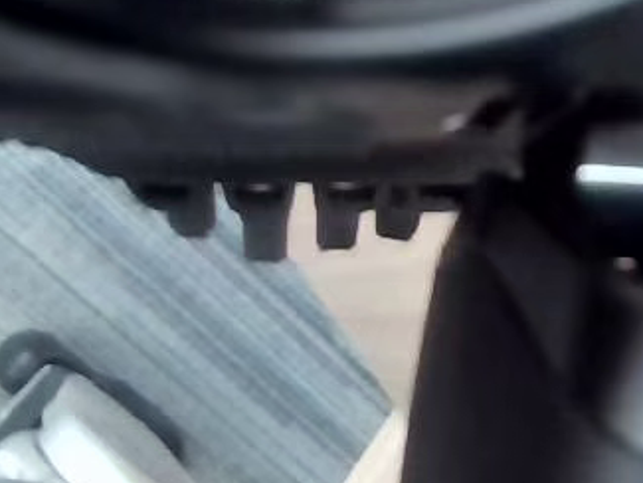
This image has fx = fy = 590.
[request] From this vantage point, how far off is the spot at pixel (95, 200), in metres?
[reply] 0.565
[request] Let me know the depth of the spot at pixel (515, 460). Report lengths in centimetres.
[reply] 5.2
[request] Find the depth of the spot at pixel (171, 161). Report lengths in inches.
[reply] 2.5
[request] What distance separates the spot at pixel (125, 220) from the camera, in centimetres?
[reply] 57.3
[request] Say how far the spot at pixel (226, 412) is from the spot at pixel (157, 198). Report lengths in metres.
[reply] 0.526
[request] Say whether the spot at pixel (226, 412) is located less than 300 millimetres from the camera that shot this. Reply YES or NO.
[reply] NO.
